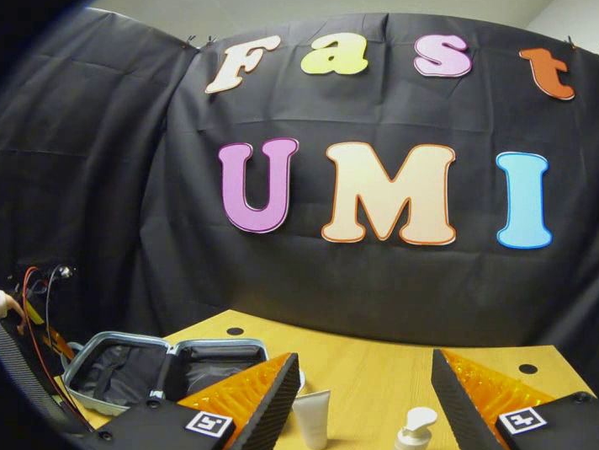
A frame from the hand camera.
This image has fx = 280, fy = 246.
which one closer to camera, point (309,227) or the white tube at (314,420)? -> That would be the white tube at (314,420).
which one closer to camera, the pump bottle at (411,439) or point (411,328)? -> That would be the pump bottle at (411,439).
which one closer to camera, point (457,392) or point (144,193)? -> That would be point (457,392).
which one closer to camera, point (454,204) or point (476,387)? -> That would be point (476,387).
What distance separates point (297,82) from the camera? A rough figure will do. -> The depth is 873 mm.
